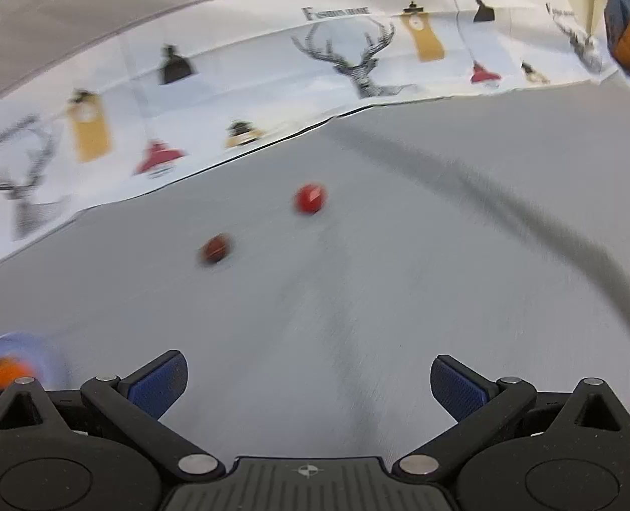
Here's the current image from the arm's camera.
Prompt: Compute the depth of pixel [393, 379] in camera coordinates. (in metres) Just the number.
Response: 0.244

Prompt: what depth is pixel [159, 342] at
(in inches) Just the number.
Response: 11.6

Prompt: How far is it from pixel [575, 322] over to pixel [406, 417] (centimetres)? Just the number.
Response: 16.1

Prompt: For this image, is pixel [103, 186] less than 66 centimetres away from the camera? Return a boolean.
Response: true

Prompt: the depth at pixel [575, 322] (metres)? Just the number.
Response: 0.246

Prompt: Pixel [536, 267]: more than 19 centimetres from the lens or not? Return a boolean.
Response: true

